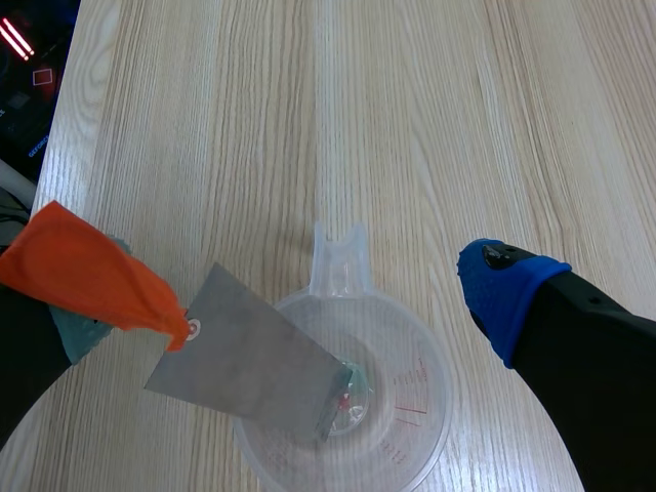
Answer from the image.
Q: What's the range from the camera to point (57,105)? In centimeters, please. Format: JSON
A: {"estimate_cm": 31.1}
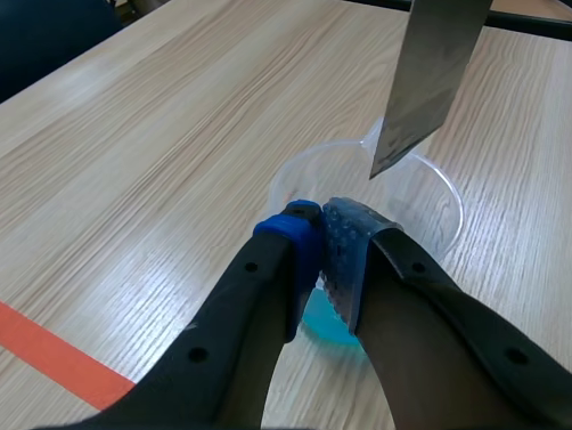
Q: What's the range from the camera to point (29,51)? In centimeters, please. Format: JSON
A: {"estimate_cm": 51.4}
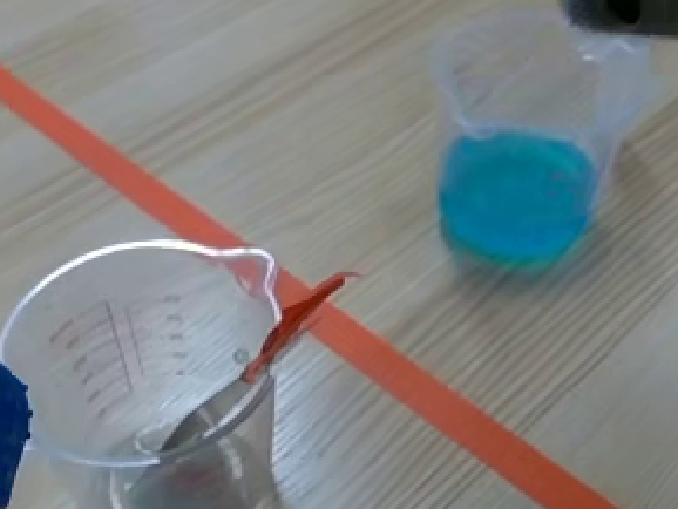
Q: What's the range from the camera to point (259,90)? In centimeters, please. Format: JSON
A: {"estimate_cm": 55.6}
